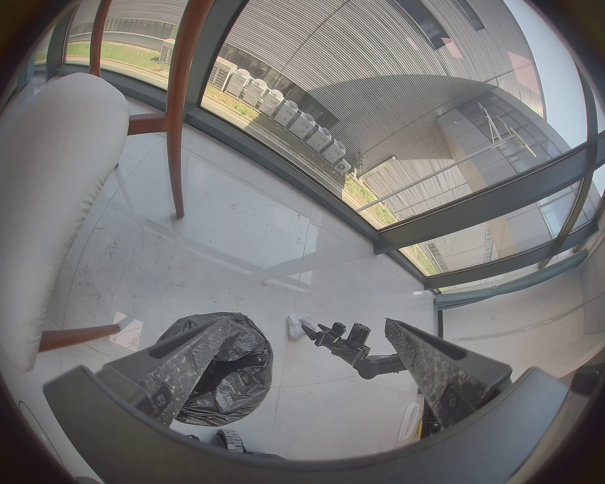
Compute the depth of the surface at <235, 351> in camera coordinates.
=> 27.4 centimeters.
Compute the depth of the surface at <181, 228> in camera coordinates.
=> 47.0 centimeters.
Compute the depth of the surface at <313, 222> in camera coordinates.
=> 87.3 centimeters.
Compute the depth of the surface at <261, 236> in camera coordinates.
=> 65.7 centimeters.
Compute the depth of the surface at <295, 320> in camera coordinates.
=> 61.8 centimeters.
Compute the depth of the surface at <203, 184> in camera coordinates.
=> 54.7 centimeters.
